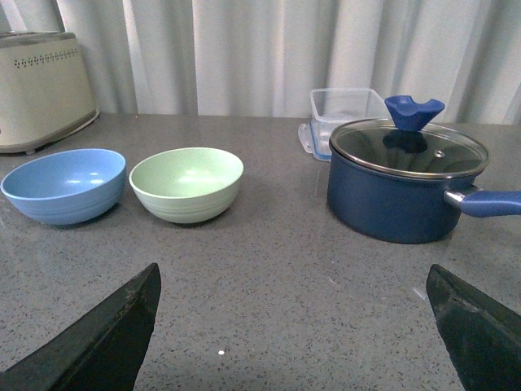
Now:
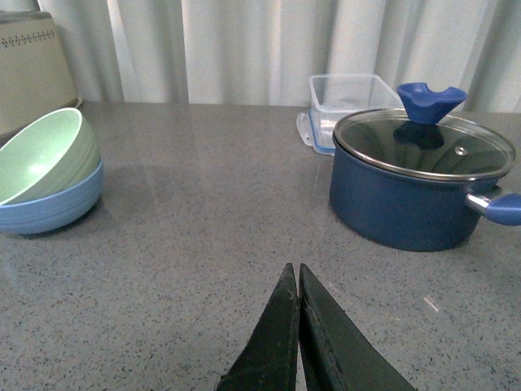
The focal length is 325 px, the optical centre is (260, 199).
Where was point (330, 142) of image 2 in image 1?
[328, 150]
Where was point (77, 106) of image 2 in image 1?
[95, 117]
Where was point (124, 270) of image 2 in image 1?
[145, 257]
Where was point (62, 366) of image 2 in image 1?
hidden
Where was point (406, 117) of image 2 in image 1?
[394, 126]
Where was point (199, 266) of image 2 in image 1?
[211, 255]
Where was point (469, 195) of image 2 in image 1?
[447, 192]
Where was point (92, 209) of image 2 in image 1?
[114, 207]
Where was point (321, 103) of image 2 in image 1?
[321, 115]
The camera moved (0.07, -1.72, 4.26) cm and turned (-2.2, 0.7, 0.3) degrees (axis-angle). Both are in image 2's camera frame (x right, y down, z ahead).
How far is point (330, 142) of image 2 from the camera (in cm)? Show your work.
Match in image 1: (328, 150)
Lens distortion: small
Corrected for the turn = (328, 150) rotated by (2.2, -0.7, -0.3) degrees = (324, 137)
Shift in x = 324 − 330 = -6 px, too small to triangulate
Estimated depth ≈ 49.9 cm
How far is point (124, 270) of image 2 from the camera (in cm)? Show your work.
Match in image 1: (145, 257)
Lens distortion: small
Corrected for the turn = (145, 257) rotated by (2.2, -0.7, -0.3) degrees = (142, 245)
Shift in y = 245 − 270 = -25 px
Pixels from centre = 245 − 199 = 46 px
Depth = (focal length × move down − pixels from centre × move ahead) ÷ shift = (325 × (-1.72) − 46 × 4.26) ÷ (-25) = (-559 − 195.96) ÷ (-25) = -754.96 ÷ (-25) = 30.2 cm
